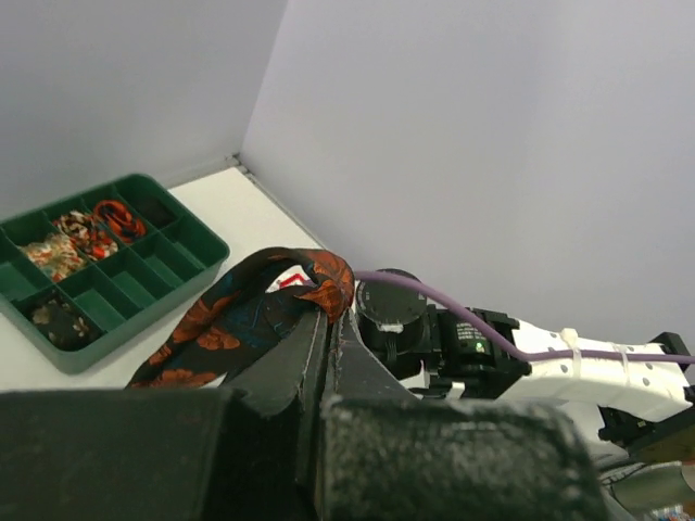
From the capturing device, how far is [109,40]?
1.916 feet

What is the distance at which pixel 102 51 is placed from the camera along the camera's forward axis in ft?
1.932

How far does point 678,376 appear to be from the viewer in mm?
405

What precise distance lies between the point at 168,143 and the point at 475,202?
1.987 feet

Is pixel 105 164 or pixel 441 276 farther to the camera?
pixel 441 276

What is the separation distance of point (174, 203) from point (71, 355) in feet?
1.074

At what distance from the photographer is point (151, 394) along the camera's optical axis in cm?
3.4

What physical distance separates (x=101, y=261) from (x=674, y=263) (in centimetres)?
87.7

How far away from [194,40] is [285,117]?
0.910ft

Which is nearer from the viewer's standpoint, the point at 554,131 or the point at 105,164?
the point at 554,131

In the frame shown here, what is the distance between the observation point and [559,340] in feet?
1.326

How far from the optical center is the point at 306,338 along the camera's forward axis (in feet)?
0.352

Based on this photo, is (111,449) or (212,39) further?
(212,39)

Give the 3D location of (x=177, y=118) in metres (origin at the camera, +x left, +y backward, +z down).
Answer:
(0.321, -0.812, -0.280)

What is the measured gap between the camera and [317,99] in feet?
2.899

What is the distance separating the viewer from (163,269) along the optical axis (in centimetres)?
74.5

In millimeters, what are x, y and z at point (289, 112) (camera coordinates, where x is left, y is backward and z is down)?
(123, -941, -338)
